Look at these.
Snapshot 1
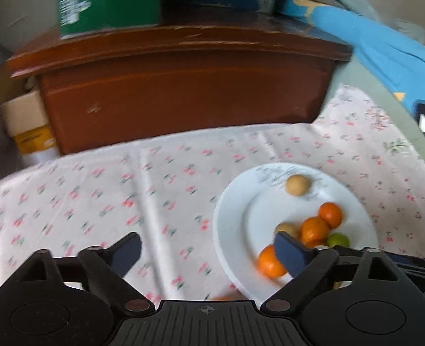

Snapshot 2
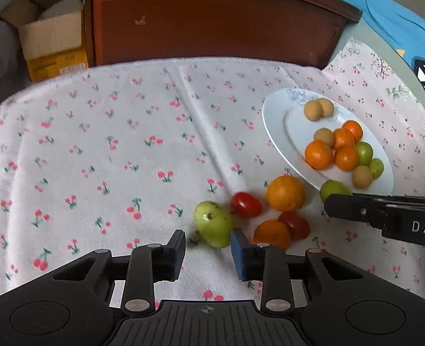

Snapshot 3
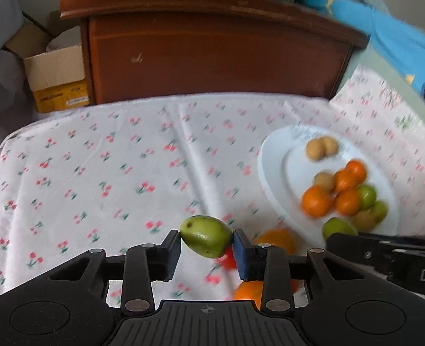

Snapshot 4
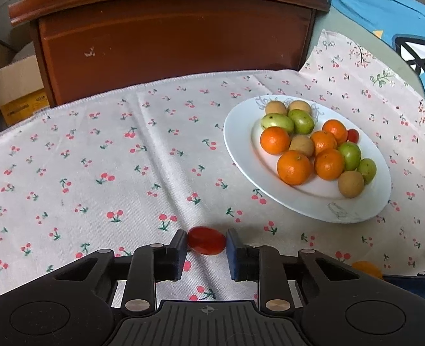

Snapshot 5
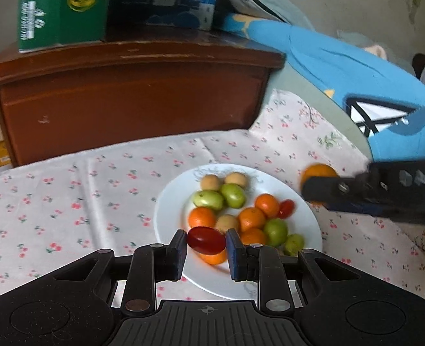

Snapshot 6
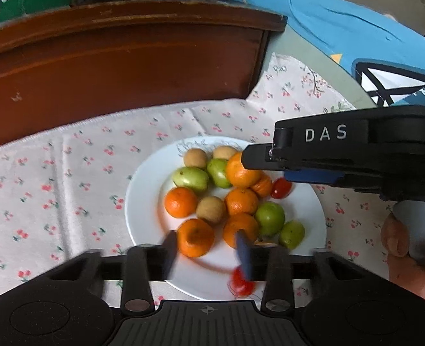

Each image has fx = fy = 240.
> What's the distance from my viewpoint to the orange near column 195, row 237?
Its depth is about 186mm.
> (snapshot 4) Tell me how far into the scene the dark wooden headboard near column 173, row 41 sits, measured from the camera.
Looks like 296mm.
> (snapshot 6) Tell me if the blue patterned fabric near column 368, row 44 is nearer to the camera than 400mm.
Yes
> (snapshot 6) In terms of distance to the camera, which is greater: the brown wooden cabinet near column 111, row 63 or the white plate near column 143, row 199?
I'd go with the brown wooden cabinet.
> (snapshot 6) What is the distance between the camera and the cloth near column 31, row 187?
Maybe 217mm.
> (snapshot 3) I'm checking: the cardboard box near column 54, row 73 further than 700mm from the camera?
No
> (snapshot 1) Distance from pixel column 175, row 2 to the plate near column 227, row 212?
~455mm
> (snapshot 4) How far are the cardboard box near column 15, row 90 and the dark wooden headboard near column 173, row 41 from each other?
Close to 310mm.
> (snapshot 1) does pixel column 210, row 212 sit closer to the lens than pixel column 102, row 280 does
No
